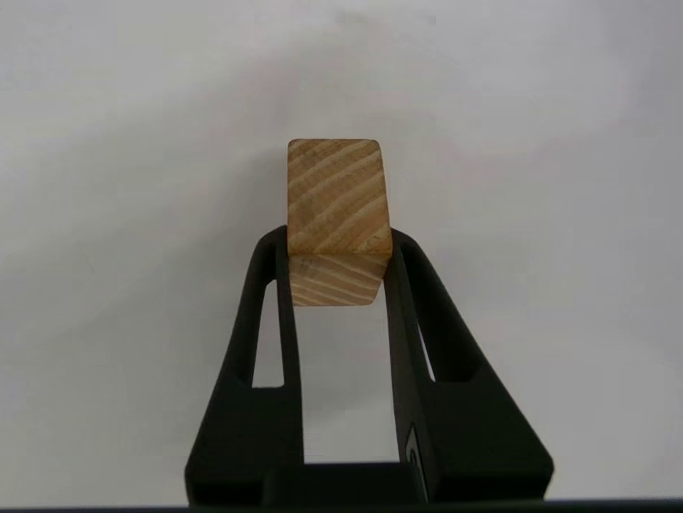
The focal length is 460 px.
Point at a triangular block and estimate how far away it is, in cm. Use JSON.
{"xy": [339, 196], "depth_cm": 12.0}
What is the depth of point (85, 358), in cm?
18.0
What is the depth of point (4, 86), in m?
0.148
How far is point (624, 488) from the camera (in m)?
0.214
